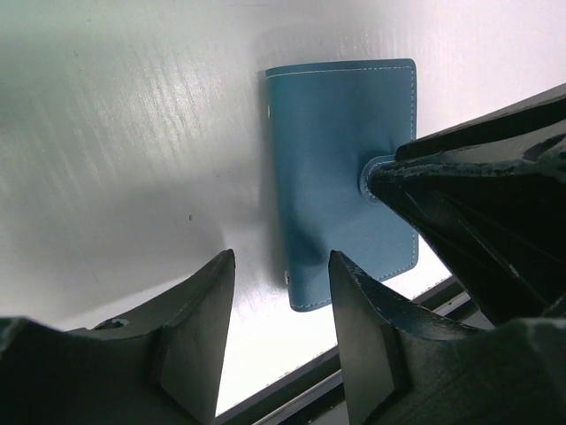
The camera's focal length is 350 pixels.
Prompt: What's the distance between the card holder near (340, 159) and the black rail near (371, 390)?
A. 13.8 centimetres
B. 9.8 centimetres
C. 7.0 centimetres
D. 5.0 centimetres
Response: B

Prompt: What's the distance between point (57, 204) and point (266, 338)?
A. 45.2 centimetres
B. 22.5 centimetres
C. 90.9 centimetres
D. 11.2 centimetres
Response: D

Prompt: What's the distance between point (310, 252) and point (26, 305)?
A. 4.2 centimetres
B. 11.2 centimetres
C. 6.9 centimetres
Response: B

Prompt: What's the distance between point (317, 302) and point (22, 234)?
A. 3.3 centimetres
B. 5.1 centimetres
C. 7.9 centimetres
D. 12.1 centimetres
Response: D

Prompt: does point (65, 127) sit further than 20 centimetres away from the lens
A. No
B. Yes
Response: A

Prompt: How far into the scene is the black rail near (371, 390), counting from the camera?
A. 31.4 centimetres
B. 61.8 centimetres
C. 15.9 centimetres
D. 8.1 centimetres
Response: D

